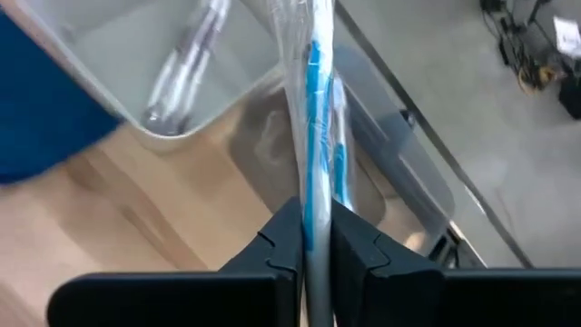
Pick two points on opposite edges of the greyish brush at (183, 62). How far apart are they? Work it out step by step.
True size ~ 3.5 cm
Opposite edges: (168, 57), (204, 70)
Apparent size = sqrt((204 - 168)**2 + (70 - 57)**2) = 38 px
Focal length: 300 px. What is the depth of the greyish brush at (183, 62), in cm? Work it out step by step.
Depth = focal length * true size / apparent size = 300 * 3.5 / 38 = 27.6 cm
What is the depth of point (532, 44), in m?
2.322
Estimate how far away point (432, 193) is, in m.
0.343
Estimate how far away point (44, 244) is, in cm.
21.3
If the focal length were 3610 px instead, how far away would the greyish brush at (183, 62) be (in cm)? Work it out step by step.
Depth = focal length * true size / apparent size = 3610 * 3.5 / 38 = 332.5 cm
